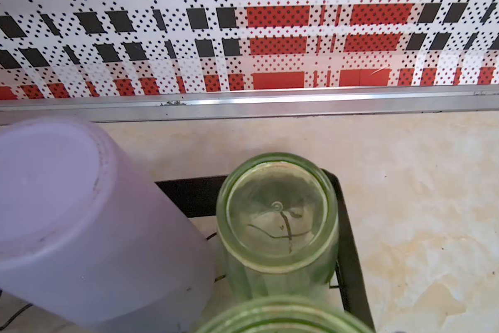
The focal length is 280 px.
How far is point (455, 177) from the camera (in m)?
0.294
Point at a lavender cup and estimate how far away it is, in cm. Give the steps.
Pixel: (56, 220)
Edges: (41, 307), (118, 145)
Size in pixels = √((118 - 41)² + (307 - 145)²) = 179 px
Real size ≈ 6.6 cm
Depth = focal length × real size / size in pixels = 280 × 6.6 / 179 = 10.3 cm
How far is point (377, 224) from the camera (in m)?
0.266
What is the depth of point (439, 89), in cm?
38.1
